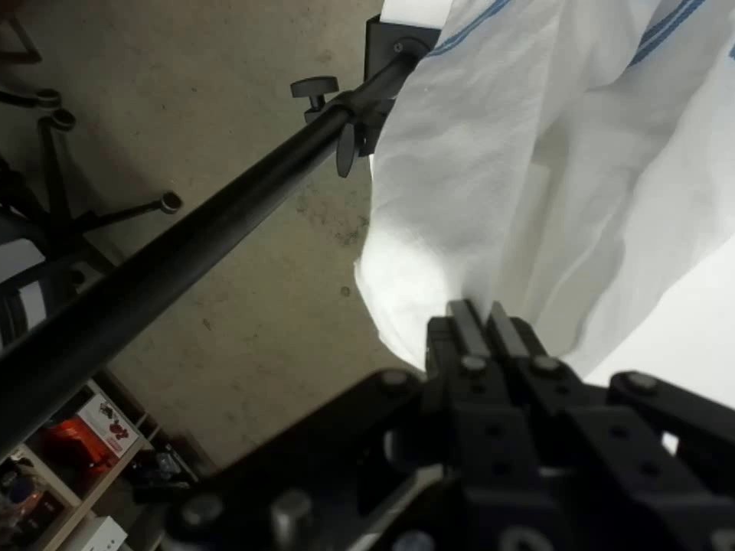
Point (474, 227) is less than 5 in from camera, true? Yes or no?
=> no
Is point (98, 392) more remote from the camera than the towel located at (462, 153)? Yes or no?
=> yes
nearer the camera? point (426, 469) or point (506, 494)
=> point (506, 494)
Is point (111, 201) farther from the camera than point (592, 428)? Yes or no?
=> yes
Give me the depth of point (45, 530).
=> 80.3 in
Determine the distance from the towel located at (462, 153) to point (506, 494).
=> 4.9 in
